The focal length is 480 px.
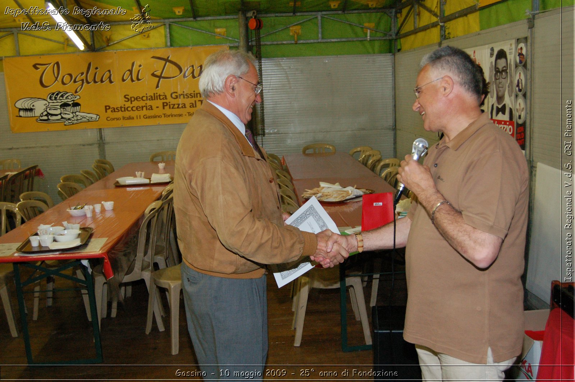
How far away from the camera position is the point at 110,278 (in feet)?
11.0

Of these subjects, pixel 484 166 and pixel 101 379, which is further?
pixel 101 379

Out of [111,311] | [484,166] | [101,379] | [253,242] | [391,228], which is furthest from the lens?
[111,311]

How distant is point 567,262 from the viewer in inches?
135

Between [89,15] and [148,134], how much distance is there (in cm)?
212

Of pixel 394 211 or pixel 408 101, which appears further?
pixel 408 101

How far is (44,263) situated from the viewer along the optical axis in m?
4.21

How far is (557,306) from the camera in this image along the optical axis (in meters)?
2.24

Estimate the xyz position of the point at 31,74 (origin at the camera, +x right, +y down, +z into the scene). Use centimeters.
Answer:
(-442, -201, 820)

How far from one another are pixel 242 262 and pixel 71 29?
5.95 m

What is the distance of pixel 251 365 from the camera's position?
2.12 m

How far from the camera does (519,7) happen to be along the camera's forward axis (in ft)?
14.1

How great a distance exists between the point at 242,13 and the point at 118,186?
152 inches

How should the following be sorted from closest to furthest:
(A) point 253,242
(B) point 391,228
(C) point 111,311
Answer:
(A) point 253,242
(B) point 391,228
(C) point 111,311

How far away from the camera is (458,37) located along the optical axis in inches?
218

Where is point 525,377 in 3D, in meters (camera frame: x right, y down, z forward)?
(1.32, 1.04, 2.63)

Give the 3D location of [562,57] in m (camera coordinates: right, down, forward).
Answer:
(2.00, -0.98, 3.46)

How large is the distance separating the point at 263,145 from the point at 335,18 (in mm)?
2529

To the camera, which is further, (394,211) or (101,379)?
(101,379)

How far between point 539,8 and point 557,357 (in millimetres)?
2983

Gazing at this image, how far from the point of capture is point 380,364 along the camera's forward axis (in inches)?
104

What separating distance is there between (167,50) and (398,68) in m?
3.97

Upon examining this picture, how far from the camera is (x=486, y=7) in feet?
16.2
